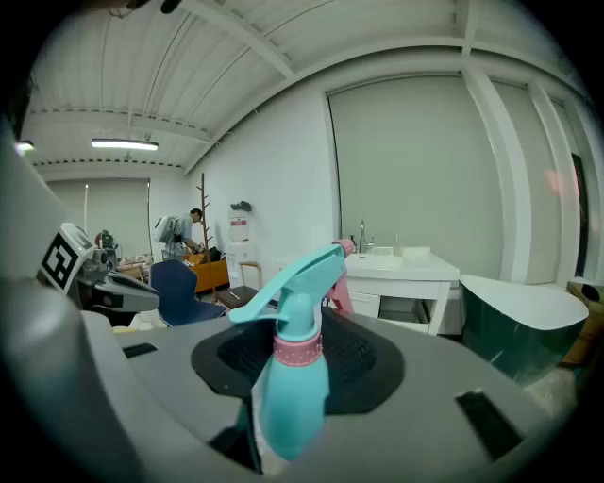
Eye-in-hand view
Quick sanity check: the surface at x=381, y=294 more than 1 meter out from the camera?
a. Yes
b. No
b. No
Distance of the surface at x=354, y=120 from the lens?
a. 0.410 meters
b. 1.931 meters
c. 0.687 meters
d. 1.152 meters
d. 1.152 meters
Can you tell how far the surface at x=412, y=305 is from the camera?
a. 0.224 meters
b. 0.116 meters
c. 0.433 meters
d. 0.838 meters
d. 0.838 meters
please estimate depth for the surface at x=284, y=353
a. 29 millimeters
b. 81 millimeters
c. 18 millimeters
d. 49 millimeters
b. 81 millimeters
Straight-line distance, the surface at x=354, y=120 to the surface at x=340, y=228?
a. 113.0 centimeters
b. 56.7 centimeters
a. 113.0 centimeters
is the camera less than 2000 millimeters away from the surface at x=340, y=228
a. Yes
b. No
a. Yes
